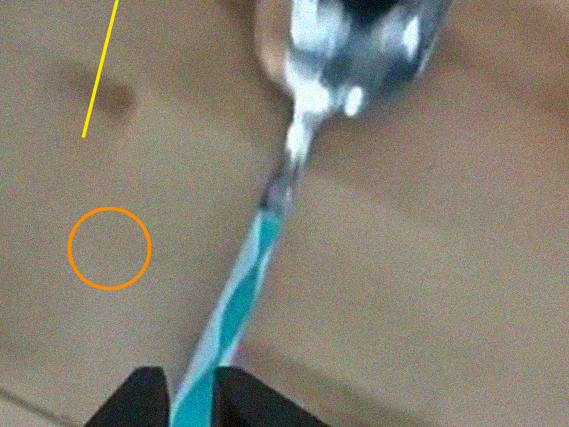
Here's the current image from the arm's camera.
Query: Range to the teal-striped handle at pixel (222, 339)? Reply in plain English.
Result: 0.190 m, roughly.
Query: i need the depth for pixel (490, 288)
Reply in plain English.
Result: The depth is 0.201 m.
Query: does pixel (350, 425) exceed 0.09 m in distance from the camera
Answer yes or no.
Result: yes
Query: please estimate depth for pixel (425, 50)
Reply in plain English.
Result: Close to 0.183 m.
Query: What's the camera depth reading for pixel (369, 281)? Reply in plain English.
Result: Around 0.197 m.
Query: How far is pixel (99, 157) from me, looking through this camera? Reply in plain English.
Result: Its depth is about 0.188 m.
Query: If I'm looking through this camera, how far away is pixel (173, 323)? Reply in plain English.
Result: Around 0.192 m.
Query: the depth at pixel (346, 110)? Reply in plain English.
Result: It's 0.190 m away.
